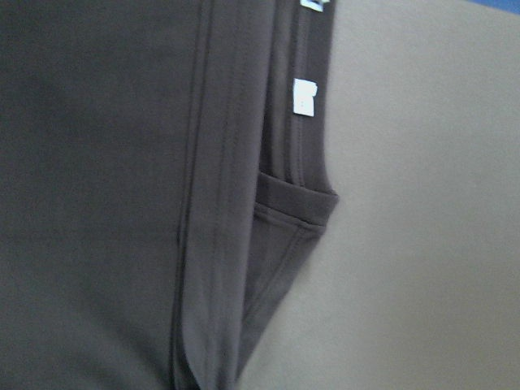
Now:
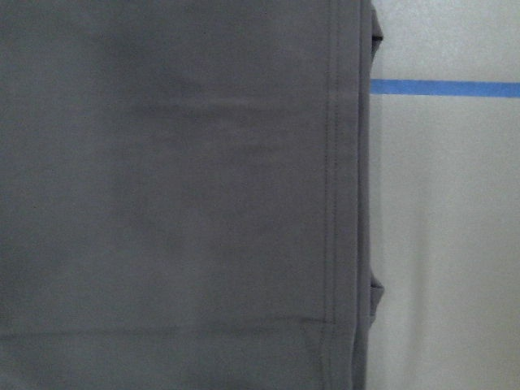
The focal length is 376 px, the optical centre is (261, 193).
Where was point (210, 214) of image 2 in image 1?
[135, 87]
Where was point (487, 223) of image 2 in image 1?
[448, 137]
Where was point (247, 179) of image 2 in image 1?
[189, 47]
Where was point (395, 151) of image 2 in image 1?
[368, 43]
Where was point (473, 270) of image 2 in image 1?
[428, 186]
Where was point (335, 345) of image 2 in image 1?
[278, 260]
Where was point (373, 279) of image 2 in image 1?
[328, 187]
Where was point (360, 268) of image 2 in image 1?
[315, 173]
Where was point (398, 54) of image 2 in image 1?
out of view
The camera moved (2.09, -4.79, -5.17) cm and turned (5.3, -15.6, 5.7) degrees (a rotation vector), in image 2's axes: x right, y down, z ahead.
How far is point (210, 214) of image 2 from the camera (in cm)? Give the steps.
Same point in image 1: (135, 87)
Lens distortion: small
Corrected for the turn = (135, 87) rotated by (-5.3, 15.6, -5.7) degrees = (236, 135)
Parallax in y = 135 - 214 = -79 px
Pixels from centre = 135 - 193 = -58 px
Depth = (focal length * move down - pixels from centre * move ahead) / parallax = (376 * (-4.79) - (-58) * (-5.17)) / (-79) = (-1801.04 - 299.86) / (-79) = -2100.9 / (-79) = 26.6 cm
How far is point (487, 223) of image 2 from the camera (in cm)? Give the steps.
Same point in image 1: (448, 137)
Lens distortion: small
Corrected for the turn = (448, 137) rotated by (-5.3, 15.6, -5.7) degrees = (589, 137)
Parallax in x = 589 - 487 = 102 px
Pixels from centre = 589 - 261 = 328 px
Depth = (focal length * move right - pixels from centre * move ahead) / parallax = (376 * 2.09 - 328 * (-5.17)) / 102 = (785.84 - (-1695.76)) / 102 = 2481.6 / 102 = 24.3 cm
